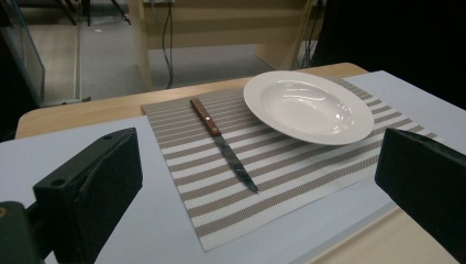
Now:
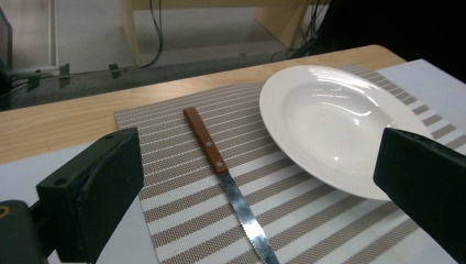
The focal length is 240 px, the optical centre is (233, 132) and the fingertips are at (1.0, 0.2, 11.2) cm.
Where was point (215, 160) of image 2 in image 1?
[211, 127]
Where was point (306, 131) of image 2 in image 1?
[279, 113]
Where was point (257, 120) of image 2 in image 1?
[244, 108]
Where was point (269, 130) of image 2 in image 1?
[251, 109]
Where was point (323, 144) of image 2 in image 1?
[293, 120]
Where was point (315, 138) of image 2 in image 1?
[287, 117]
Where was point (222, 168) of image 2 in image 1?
[216, 131]
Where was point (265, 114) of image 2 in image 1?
[248, 101]
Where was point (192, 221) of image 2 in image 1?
[195, 161]
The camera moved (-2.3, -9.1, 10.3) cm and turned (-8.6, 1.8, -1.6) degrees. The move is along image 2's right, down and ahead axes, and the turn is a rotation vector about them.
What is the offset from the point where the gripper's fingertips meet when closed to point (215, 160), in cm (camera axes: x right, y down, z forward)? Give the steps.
In image 1: (211, 127)
Lens distortion: small
Without the rotation = (211, 127) rotated by (8.6, -1.8, 1.6) degrees = (204, 90)
Shift in y = 90 − 160 = -70 px
Pixels from centre = 90 − 132 = -42 px
Depth = (focal length × move down − pixels from centre × move ahead) / shift = (240 × (-9.1) − (-42) × 10.3) / (-70) = (-2184 − (-432.6)) / (-70) = -1751.4 / (-70) = 25.0 cm
Right of the camera = (x − centre x) × depth / focal length = (215 − 233) × 25.0 / 240 = -1.9 cm
Down from the camera = (y − centre y) × depth / focal length = (160 − 132) × 25.0 / 240 = 2.9 cm
From the fingertips = (right, down, depth) − fingertips = (-1.9, 2.9, 25.0) − (1.0, 0.2, 11.2) = (-2.9, 2.7, 13.8) cm
If I closed now, would that point be between the fingertips? no
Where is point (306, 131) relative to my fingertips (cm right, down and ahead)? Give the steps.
In image 1: (279, 113)
Lens distortion: small
Without the rotation = (279, 113) rotated by (8.6, -1.8, 1.6) degrees = (273, 77)
Shift in y = 77 − 131 = -54 px
Pixels from centre = 77 − 132 = -55 px
Depth = (focal length × move down − pixels from centre × move ahead) / shift = (240 × (-9.1) − (-55) × 10.3) / (-54) = (-2184 − (-566.5)) / (-54) = -1617.5 / (-54) = 30.0 cm
Right of the camera = (x − centre x) × depth / focal length = (306 − 233) × 30.0 / 240 = 9.1 cm
Down from the camera = (y − centre y) × depth / focal length = (131 − 132) × 30.0 / 240 = -0.1 cm
From the fingertips = (right, down, depth) − fingertips = (9.1, -0.1, 30.0) − (1.0, 0.2, 11.2) = (8.1, -0.3, 18.8) cm
If I closed now, would that point be between the fingertips? no
